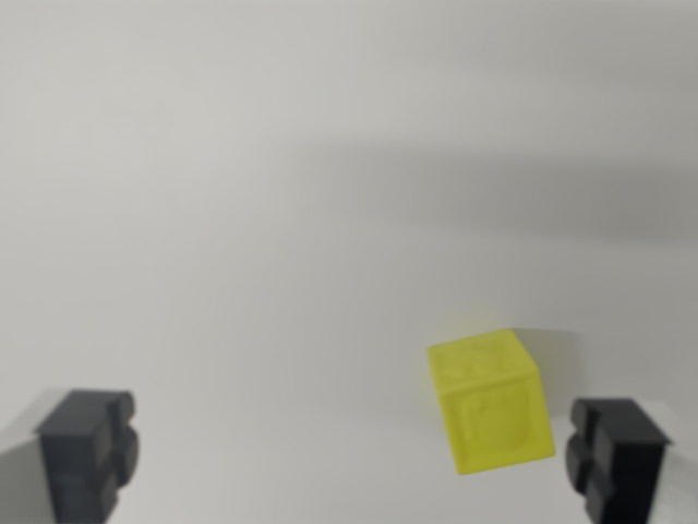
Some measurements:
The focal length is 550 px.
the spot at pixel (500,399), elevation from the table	5.1cm.
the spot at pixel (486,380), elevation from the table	5.0cm.
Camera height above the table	31.5cm.
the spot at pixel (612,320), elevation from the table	0.0cm.
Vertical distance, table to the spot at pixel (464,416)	5.1cm.
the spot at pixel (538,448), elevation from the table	5.1cm.
